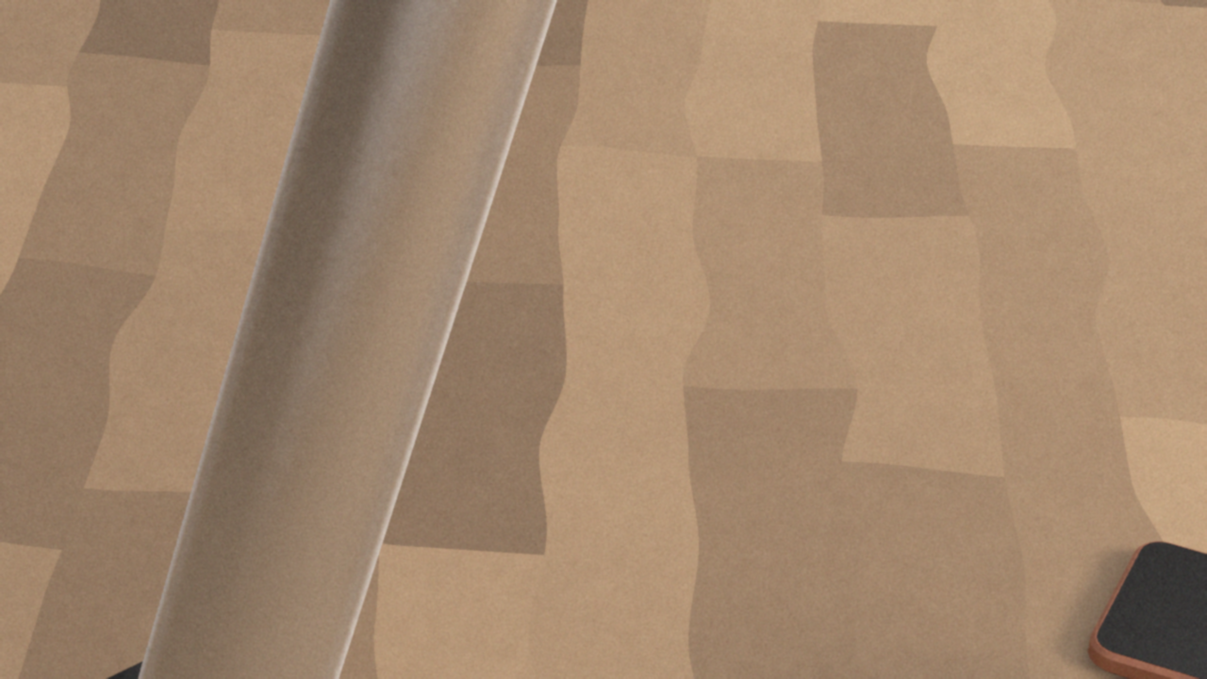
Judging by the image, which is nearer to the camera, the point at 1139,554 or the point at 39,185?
the point at 1139,554

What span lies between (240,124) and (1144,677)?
1.593 feet

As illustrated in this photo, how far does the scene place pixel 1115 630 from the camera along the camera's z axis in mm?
1038

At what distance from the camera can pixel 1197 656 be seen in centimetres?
102.8

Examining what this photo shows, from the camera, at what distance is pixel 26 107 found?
132.1 cm

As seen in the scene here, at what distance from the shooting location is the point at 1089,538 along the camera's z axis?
1095 mm

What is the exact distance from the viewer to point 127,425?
44.28 inches

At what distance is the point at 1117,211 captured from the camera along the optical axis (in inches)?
50.87

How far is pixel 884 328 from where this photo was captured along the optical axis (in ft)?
3.956

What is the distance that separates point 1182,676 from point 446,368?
0.999 ft

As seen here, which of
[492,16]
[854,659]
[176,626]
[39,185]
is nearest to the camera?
[492,16]

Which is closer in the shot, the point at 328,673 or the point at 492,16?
the point at 492,16

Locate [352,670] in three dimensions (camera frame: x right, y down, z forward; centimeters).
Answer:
(-8.1, 10.7, 101.3)

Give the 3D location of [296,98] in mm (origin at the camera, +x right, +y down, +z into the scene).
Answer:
(-132, -103, 1340)

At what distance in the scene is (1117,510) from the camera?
1.111 metres

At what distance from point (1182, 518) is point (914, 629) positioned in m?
0.124

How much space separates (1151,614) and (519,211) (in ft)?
1.123

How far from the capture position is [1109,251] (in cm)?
126.4

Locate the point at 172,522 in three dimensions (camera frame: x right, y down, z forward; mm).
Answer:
(-149, 63, 1076)

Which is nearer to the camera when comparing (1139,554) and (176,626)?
(176,626)

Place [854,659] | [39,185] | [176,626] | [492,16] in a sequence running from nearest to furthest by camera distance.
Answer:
[492,16]
[176,626]
[854,659]
[39,185]

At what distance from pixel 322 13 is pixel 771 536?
42.9 cm
